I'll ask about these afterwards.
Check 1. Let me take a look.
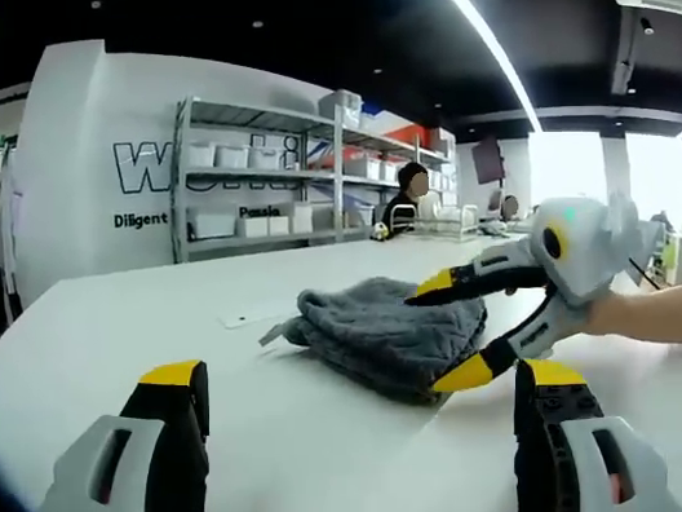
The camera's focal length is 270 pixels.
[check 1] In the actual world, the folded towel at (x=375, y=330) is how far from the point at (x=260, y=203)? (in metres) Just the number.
2.8
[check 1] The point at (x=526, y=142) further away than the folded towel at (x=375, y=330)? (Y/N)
Y
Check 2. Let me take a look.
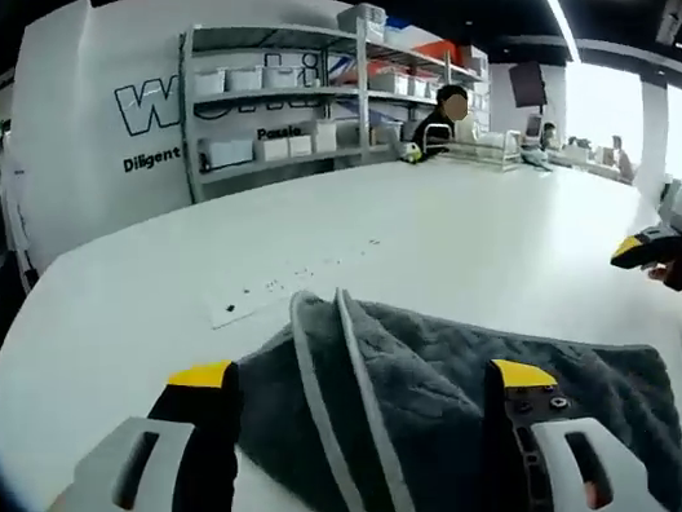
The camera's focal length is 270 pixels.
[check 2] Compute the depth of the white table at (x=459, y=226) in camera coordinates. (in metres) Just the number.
0.4
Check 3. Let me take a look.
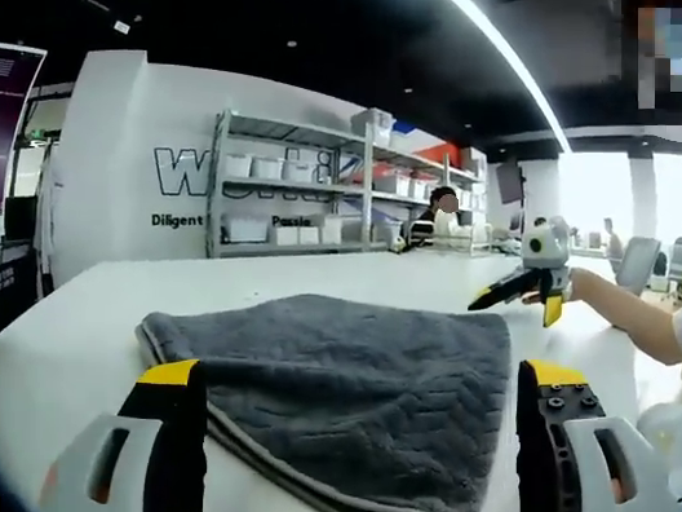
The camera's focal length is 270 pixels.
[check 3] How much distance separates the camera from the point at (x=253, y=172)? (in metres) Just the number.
2.4
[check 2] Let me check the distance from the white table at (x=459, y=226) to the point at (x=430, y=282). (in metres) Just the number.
0.2
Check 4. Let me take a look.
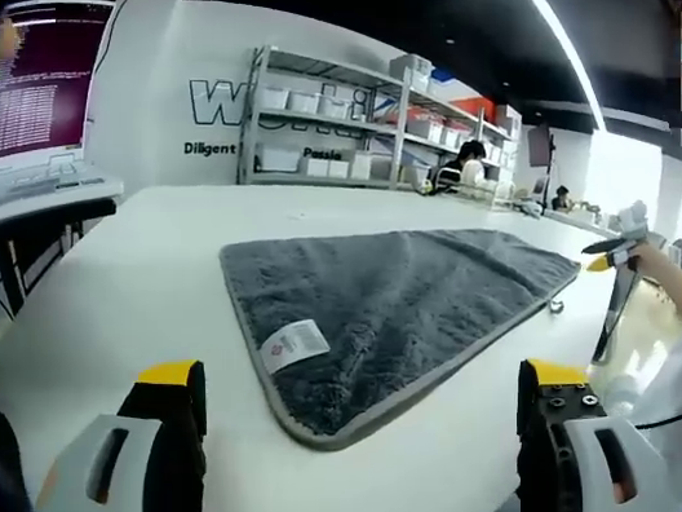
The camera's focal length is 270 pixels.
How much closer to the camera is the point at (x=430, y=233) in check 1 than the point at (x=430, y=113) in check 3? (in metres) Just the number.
2.3
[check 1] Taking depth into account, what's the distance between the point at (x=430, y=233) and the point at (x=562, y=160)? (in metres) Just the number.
5.6
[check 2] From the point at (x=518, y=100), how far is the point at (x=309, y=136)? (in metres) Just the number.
1.9
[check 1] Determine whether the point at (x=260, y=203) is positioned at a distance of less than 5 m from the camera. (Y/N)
Y
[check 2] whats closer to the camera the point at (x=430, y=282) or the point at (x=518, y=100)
point at (x=430, y=282)
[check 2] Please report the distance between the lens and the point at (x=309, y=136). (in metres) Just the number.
2.3
